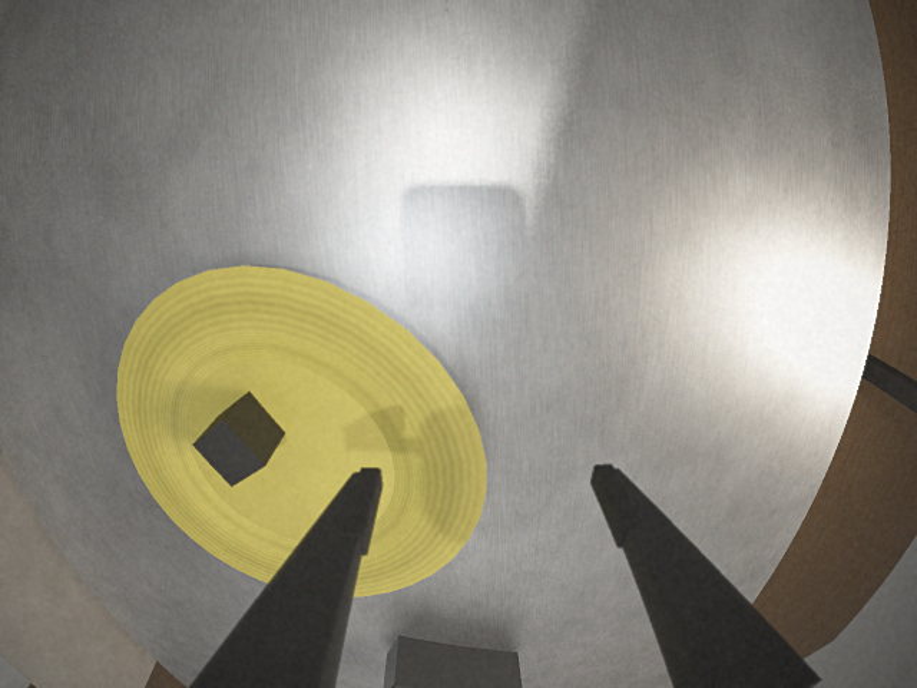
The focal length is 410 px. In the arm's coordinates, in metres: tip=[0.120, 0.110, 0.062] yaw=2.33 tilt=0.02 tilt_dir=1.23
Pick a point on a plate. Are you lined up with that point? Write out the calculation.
Plate: at (324, 410)
Spot straight below the gripper: (476, 380)
Error right in the image ≈ -0.070 m
Error up in the image ≈ -0.014 m
Image right, in the arm's axes = (cos(yaw), sin(yaw)) = (cos(2.33), sin(2.33)) = (-0.688, 0.725)
Image up, in the arm's axes = (-sin(yaw), cos(yaw)) = (-0.725, -0.688)
Move = error right * image right + error up * image up = -0.070 * (-0.688, 0.725) + (-0.014) * (-0.725, -0.688) = (0.058, -0.041) m
New position = tip + move = (0.120, 0.110) + (0.058, -0.041) = (0.178, 0.069) m
Distance to move = sqrt(0.058^2 + (-0.041)^2) = 0.071 m
Lined up (within 0.02 m)? 0.071 >= 0.02, so no
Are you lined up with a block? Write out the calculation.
Block: at (449, 667)
Spot straight below the gripper: (476, 380)
Error right in the image ≈ -0.014 m
Error up in the image ≈ -0.237 m
Image right, in the arm's axes = (cos(yaw), sin(yaw)) = (cos(2.33), sin(2.33)) = (-0.688, 0.725)
Image up, in the arm's axes = (-sin(yaw), cos(yaw)) = (-0.725, -0.688)
Move = error right * image right + error up * image up = -0.014 * (-0.688, 0.725) + (-0.237) * (-0.725, -0.688) = (0.181, 0.153) m
New position = tip + move = (0.120, 0.110) + (0.181, 0.153) = (0.301, 0.263) m
Distance to move = sqrt(0.181^2 + 0.153^2) = 0.237 m
Lined up (within 0.02 m)? 0.237 >= 0.02, so no
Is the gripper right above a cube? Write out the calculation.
Cube: at (239, 440)
Spot straight below the gripper: (476, 380)
Error right in the image ≈ -0.101 m
Error up in the image ≈ -0.015 m
Image right, in the arm's axes = (cos(yaw), sin(yaw)) = (cos(2.33), sin(2.33)) = (-0.688, 0.725)
Image up, in the arm's axes = (-sin(yaw), cos(yaw)) = (-0.725, -0.688)
Move = error right * image right + error up * image up = -0.101 * (-0.688, 0.725) + (-0.015) * (-0.725, -0.688) = (0.080, -0.063) m
New position = tip + move = (0.120, 0.110) + (0.080, -0.063) = (0.200, 0.047) m
Distance to move = sqrt(0.080^2 + (-0.063)^2) = 0.102 m
Lined up (within 0.02 m)? 0.102 >= 0.02, so no
